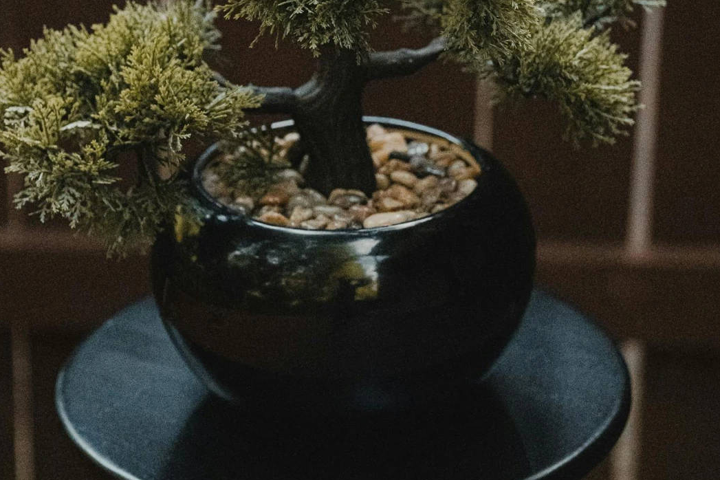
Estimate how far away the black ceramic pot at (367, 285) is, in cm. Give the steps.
Endpoints: (150, 269), (535, 269)
Physical span ≈ 24.1 cm
Span in pixels = 535 − 150 = 385 px
Focal length ≈ 1570 px
Depth = focal length × physical span ÷ span in pixels = 1570 × 24.1 ÷ 385 = 98.3 cm
